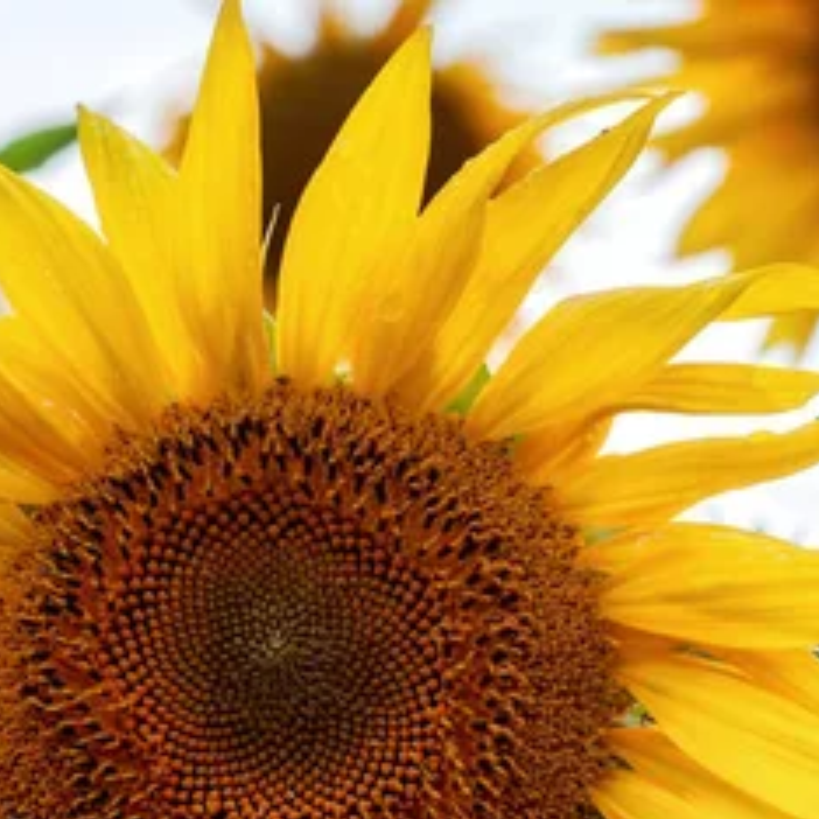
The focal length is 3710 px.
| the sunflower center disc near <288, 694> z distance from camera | 0.694 m. |
